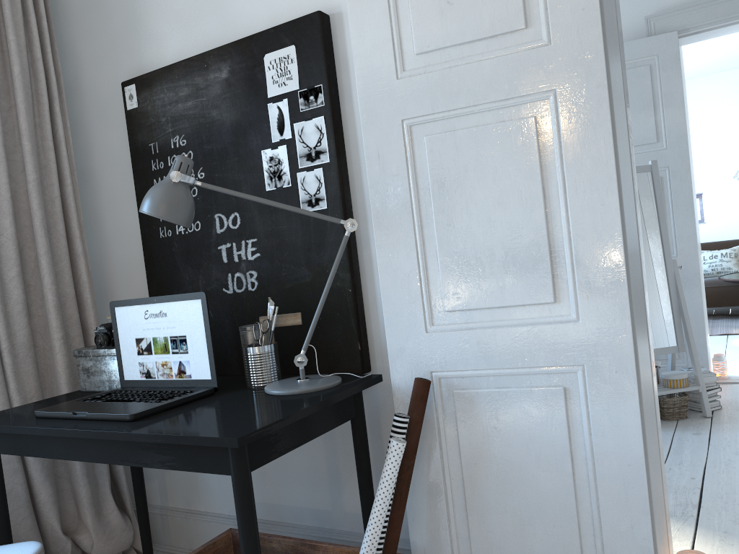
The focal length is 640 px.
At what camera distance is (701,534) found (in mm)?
2278

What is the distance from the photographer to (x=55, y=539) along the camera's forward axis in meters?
2.38

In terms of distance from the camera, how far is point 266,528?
238 centimetres

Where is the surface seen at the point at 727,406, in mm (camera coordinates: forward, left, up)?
(3772, -2112, -694)

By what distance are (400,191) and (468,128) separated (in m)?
0.25

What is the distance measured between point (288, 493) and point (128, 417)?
2.80 feet

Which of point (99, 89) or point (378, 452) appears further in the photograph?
point (99, 89)

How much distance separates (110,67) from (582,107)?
1913 mm

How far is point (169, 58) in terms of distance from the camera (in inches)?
95.6

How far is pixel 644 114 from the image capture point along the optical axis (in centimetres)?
427

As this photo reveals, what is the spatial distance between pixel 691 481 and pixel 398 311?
5.76 ft

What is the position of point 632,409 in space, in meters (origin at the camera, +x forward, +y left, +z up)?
(1.64, -0.68, -0.31)

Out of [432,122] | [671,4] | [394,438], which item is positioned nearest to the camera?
[394,438]

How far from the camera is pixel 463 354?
5.87 feet

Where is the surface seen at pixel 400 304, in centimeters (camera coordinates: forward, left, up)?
(184, -9, -5)

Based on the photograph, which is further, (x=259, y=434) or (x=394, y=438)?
(x=394, y=438)

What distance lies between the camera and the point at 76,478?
2.43m

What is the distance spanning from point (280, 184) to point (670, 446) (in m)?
2.40

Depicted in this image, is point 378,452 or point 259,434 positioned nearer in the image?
point 259,434

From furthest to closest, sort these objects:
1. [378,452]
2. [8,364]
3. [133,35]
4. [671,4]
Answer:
[671,4] → [133,35] → [8,364] → [378,452]

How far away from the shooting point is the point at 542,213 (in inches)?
66.2

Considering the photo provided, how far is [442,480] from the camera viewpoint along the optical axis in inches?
72.7

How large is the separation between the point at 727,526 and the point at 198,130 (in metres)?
2.39
